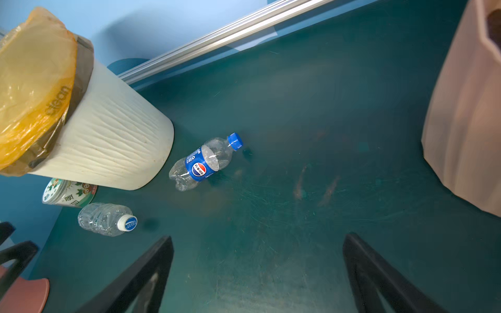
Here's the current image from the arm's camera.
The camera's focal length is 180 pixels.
Straight-line distance, gripper fingertips to the white cap? (in m)
Answer:
0.408
how much left or right till im lined up with the blue-labelled bottle
(in m) Count right as positive.
Answer:
-0.094
